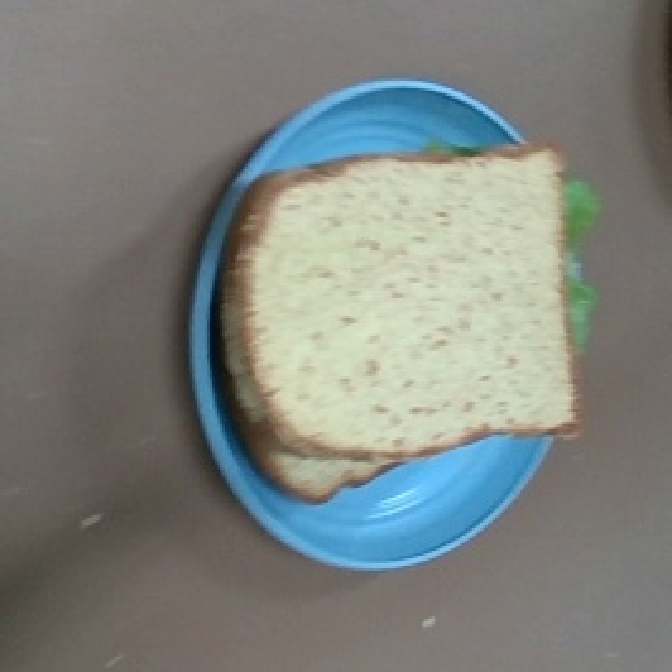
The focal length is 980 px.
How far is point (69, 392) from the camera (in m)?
0.357
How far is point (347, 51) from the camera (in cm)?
40.9
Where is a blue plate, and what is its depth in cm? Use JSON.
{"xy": [425, 509], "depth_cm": 43.6}
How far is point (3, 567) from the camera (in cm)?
34.9
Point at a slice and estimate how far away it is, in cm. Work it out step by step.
Position in the image: (397, 289)
Endpoints: (389, 158), (409, 458)
Size in the image = √((409 - 389)² + (458 - 158)²) = 301 px
Actual size ≈ 11.1 cm
Depth = focal length · actual size / size in the image = 980 · 11.1 / 301 = 36.1 cm
